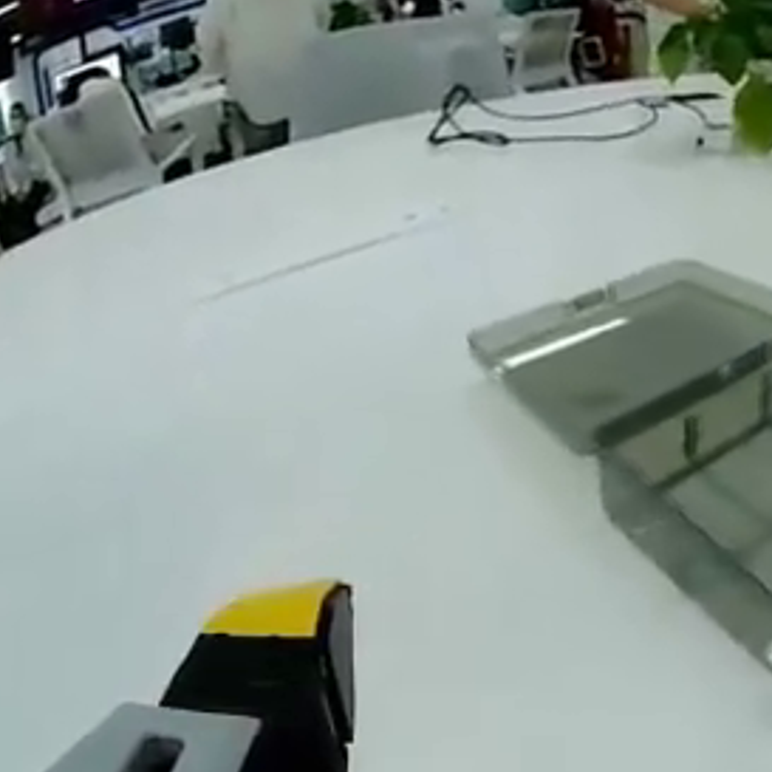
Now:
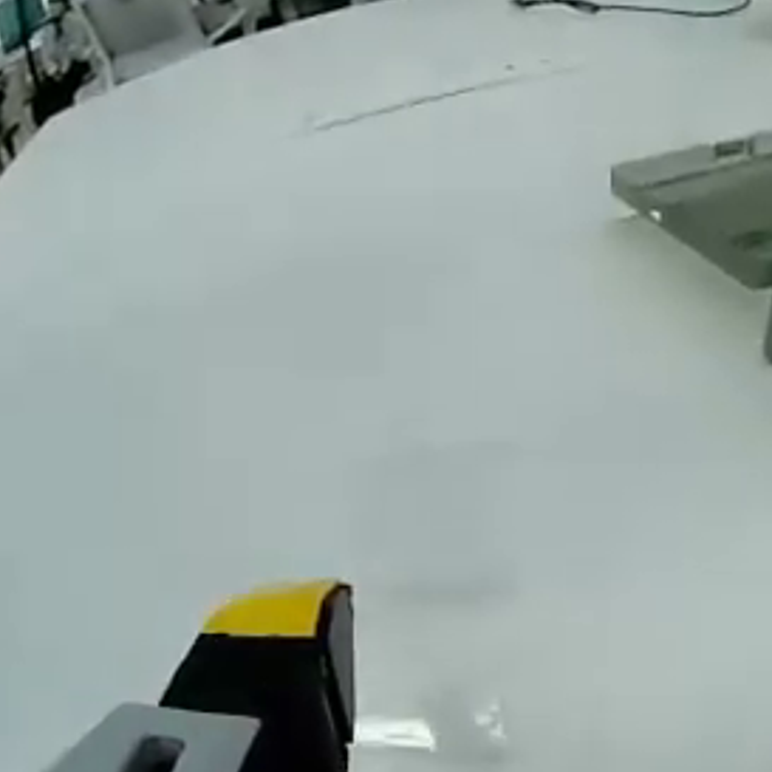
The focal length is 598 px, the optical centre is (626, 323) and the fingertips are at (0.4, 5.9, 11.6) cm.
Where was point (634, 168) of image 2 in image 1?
[490, 333]
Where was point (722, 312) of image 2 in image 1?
[571, 477]
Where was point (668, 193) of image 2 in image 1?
[521, 358]
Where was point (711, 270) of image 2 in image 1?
[550, 438]
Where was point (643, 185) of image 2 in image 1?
[496, 351]
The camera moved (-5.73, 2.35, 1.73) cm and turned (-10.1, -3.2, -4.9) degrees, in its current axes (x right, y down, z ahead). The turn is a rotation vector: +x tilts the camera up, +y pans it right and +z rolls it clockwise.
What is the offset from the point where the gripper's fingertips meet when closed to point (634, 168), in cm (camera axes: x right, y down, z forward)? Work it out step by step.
In image 1: (490, 333)
Lens distortion: small
Corrected for the turn = (490, 333) rotated by (10.1, 3.2, 4.9) degrees = (527, 217)
Parallax in x = 527 - 634 = -107 px
Pixels from centre = 527 - 626 = -99 px
Depth = (focal length × move right - pixels from centre × move ahead) / parallax = (598 × (-5.73) - (-99) × 1.73) / (-107) = (-3426.54 - (-171.27)) / (-107) = -3255.27 / (-107) = 30.4 cm
Right of the camera ≈ 0.4 cm
Down from the camera ≈ -8.1 cm
From the fingertips = (right, down, depth) - fingertips = (0.4, -8.1, 30.4) - (0.4, 5.9, 11.6) = (0.0, -14.0, 18.8) cm
If I closed now, would that point be between the fingertips? no
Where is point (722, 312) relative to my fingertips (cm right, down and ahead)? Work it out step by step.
In image 1: (571, 477)
Lens distortion: small
Corrected for the turn = (571, 477) rotated by (10.1, 3.2, 4.9) degrees = (598, 364)
Parallax in x = 598 - 722 = -124 px
Pixels from centre = 598 - 626 = -28 px
Depth = (focal length × move right - pixels from centre × move ahead) / parallax = (598 × (-5.73) - (-28) × 1.73) / (-124) = (-3426.54 - (-48.44)) / (-124) = -3378.1 / (-124) = 27.2 cm
Right of the camera = (x - centre x) × depth / focal length = (722 - 626) × 27.2 / 598 = 4.4 cm
Down from the camera = (y - centre y) × depth / focal length = (312 - 323) × 27.2 / 598 = -0.5 cm
From the fingertips = (right, down, depth) - fingertips = (4.4, -0.5, 27.2) - (0.4, 5.9, 11.6) = (4.0, -6.4, 15.6) cm
If I closed now, would that point be between the fingertips? no
